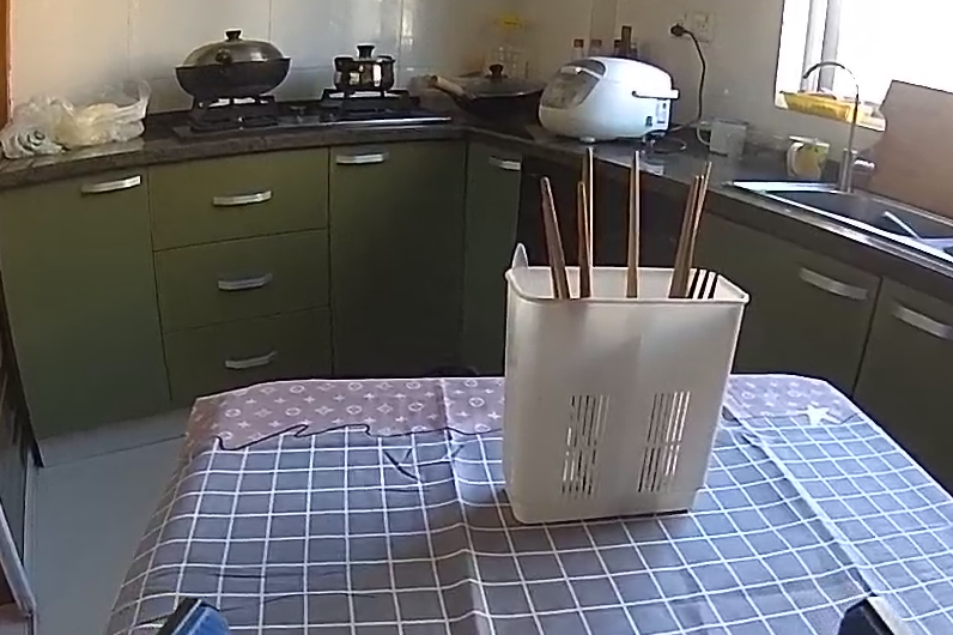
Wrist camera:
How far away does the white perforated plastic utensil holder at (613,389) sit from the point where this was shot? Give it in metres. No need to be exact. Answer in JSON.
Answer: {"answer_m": 0.44}
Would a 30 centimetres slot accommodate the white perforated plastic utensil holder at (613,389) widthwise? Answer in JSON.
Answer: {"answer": true}
